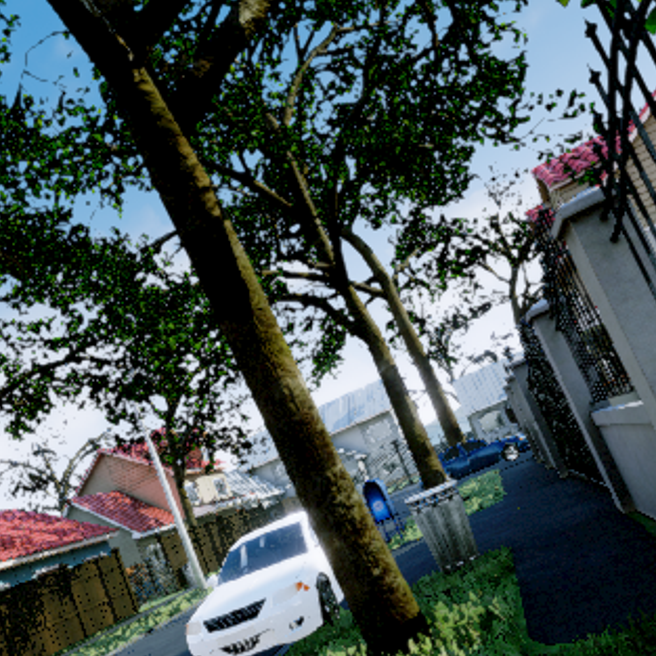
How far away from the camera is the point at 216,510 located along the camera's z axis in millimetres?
42042

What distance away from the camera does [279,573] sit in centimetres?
780

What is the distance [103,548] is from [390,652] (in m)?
30.8

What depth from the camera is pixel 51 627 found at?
65.8 feet

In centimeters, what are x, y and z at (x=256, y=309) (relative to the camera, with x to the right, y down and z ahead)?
(-59, -12, 548)

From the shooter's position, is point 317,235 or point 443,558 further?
point 317,235

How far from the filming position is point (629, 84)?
120 inches

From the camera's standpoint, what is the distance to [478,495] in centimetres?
1647

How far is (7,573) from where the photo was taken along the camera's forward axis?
25.6 meters

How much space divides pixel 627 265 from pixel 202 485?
141ft

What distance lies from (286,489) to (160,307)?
42.5 m

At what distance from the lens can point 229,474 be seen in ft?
187

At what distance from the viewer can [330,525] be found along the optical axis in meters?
5.14

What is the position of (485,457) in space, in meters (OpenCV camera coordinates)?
(5.95, 5.09, 25.38)

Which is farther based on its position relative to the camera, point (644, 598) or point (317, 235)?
point (317, 235)

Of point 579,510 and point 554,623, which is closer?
point 554,623

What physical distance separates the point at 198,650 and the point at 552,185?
21.2 m

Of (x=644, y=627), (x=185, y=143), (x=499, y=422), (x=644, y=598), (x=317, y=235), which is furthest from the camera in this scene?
(x=499, y=422)

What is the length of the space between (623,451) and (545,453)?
33.6ft

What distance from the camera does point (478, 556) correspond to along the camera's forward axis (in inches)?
296

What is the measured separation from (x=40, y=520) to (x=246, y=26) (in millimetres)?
32042

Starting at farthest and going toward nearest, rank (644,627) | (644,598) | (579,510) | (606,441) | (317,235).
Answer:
(317,235), (579,510), (606,441), (644,598), (644,627)

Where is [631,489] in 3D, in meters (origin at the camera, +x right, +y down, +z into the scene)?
(3.15, 1.72, 6.93)
